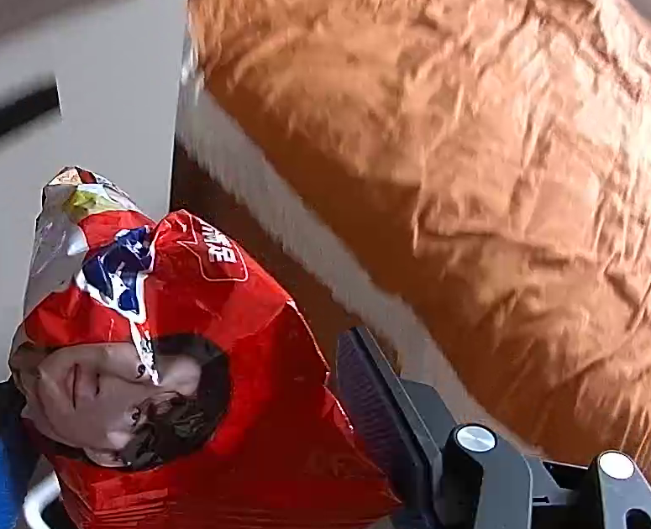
closer one (the point at (94, 16), the point at (239, 206)) - the point at (94, 16)
more distant of the point at (399, 238) / the point at (381, 527) - the point at (381, 527)
the point at (527, 207) camera range - 27 in
Distance (the point at (239, 206), the point at (399, 238)) - 10 in
depth to the point at (149, 334) - 3 in
est. distance the point at (29, 432) to the point at (381, 527) - 38 in
